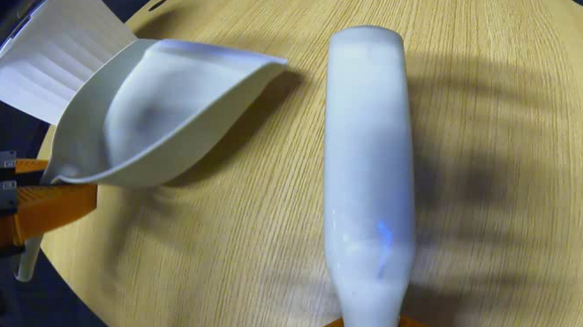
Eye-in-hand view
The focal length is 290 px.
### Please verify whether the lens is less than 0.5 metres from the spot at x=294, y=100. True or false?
true

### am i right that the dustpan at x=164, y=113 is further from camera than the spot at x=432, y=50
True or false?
true

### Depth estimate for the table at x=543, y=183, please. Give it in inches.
4.8 inches

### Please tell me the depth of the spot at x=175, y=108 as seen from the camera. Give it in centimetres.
23.9 centimetres

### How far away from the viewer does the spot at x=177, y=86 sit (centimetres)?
24.9 centimetres

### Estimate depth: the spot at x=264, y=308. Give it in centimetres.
15.9 centimetres

